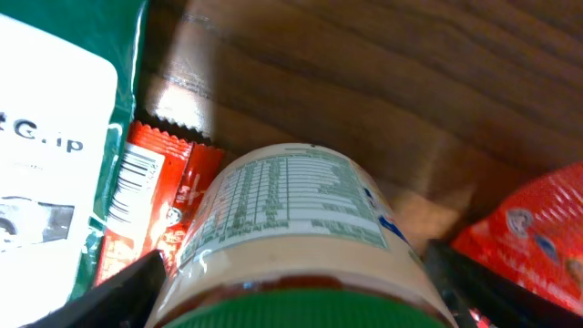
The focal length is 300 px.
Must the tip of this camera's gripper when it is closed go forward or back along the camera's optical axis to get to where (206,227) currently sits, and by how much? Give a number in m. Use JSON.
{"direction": "back", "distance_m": 0.022}

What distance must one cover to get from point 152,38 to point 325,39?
0.164 feet

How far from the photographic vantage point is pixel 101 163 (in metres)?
0.09

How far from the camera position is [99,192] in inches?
3.71

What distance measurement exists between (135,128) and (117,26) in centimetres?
3.0

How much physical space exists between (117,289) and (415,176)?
3.77 inches

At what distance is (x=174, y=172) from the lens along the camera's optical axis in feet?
0.32

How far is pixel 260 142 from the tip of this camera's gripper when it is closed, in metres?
0.04

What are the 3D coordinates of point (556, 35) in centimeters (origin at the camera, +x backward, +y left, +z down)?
(-8.6, -7.8, -3.7)

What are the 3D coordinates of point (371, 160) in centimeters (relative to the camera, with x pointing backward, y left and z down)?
(-10.2, -2.8, -0.1)

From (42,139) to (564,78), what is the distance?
156 millimetres

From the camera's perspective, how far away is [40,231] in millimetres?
94

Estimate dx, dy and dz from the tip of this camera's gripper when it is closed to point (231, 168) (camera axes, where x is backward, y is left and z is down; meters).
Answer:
(-0.002, 0.018, -0.033)

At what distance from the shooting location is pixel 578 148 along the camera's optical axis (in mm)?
101

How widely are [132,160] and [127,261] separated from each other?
4.1 cm

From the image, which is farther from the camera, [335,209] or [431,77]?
[431,77]

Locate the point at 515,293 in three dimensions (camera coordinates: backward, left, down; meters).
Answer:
(-0.061, -0.047, 0.027)

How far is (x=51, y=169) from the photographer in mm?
86

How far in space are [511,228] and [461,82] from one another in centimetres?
4.7

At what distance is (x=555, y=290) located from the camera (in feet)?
0.29

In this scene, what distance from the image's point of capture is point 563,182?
0.09m

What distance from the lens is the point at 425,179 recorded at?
106 mm

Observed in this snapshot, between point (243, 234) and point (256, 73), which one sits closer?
point (243, 234)

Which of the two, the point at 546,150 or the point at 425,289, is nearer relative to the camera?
the point at 425,289

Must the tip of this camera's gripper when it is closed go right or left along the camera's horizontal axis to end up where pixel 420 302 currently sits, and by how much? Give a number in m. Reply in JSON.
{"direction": "right", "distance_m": 0.024}
